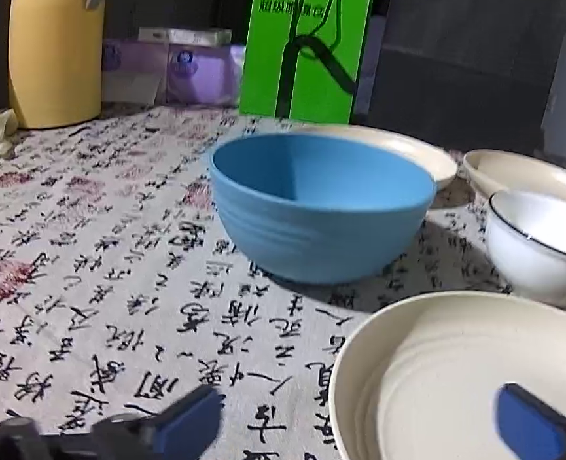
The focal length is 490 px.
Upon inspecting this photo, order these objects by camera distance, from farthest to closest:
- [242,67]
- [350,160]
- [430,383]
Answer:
[242,67] → [350,160] → [430,383]

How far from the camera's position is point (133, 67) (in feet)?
2.471

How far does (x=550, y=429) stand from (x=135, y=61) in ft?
2.598

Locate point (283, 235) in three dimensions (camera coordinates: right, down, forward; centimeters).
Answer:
(0.0, 0.3, 27.3)

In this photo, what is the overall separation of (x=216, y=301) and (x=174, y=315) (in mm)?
29

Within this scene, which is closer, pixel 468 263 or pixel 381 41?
pixel 468 263

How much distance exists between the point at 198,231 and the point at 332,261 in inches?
5.35

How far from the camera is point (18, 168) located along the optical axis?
1.560ft

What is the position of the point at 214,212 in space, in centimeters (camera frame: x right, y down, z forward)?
(-5.8, -1.5, 41.5)

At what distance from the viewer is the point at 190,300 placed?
0.961 ft

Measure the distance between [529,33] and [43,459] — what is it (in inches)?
28.60

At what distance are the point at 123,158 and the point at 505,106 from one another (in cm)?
52.2

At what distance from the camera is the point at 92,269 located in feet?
1.037

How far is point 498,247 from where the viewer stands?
318 mm

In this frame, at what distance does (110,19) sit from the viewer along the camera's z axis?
9.112 feet

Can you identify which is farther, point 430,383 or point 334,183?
point 334,183

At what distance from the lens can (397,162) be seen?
357mm

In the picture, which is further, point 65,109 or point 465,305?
point 65,109

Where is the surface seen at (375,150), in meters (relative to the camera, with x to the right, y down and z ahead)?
(0.070, -0.063, 0.373)

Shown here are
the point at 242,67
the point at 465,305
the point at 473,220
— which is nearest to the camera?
the point at 465,305

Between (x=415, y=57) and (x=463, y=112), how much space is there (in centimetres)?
10.7

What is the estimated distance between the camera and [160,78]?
0.760m

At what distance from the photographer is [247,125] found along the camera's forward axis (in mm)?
674
